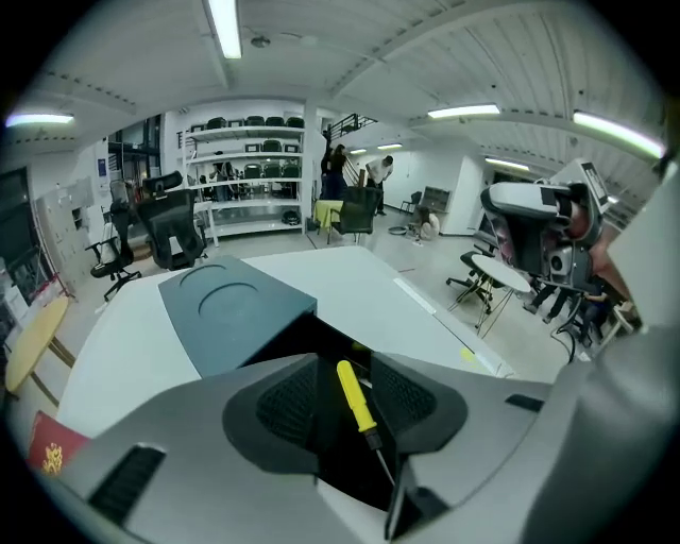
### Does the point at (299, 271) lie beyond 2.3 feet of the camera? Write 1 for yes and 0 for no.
0

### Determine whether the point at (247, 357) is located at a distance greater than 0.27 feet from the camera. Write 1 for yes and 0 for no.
1

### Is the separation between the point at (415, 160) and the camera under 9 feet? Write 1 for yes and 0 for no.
0

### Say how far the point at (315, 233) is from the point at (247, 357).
~11 feet

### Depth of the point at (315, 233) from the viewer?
The camera is 10 feet from the point at (315, 233).

